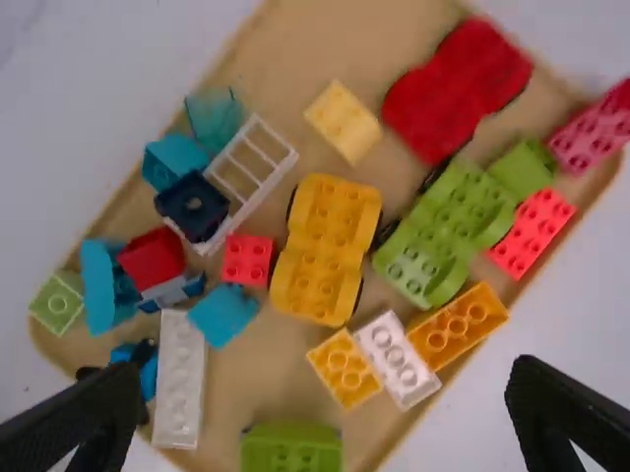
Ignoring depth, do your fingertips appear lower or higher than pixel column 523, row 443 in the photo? higher
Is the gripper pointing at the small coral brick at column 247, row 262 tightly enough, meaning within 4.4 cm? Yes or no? no
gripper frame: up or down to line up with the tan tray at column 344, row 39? up
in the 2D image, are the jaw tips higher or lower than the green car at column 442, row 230 lower
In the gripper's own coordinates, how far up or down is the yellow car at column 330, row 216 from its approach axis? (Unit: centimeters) down 2.6 cm
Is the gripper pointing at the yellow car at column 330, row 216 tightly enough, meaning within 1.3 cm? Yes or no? no
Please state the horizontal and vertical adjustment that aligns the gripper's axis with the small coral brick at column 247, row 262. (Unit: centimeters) left 5.2 cm, down 5.5 cm
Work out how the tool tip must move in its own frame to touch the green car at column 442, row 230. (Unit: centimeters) right 7.8 cm, down 3.4 cm, forward 16.1 cm
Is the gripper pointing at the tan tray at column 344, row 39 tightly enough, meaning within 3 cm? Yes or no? no
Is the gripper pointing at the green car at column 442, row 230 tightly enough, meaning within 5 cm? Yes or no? no
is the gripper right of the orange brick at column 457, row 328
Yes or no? no
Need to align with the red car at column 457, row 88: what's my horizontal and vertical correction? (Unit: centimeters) right 8.7 cm, up 5.1 cm
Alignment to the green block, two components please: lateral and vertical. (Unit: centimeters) left 2.0 cm, down 14.5 cm
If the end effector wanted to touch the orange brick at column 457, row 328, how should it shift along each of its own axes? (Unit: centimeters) right 8.9 cm, down 9.4 cm, forward 13.5 cm
